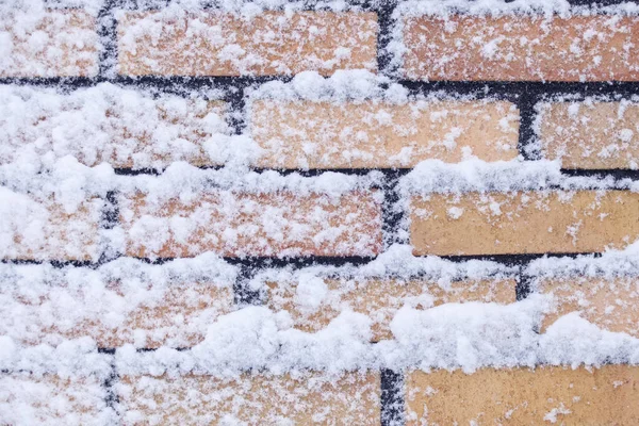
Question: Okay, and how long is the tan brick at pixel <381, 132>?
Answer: 242 mm

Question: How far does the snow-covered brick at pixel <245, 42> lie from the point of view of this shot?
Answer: 719 mm

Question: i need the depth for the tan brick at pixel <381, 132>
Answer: 725 mm

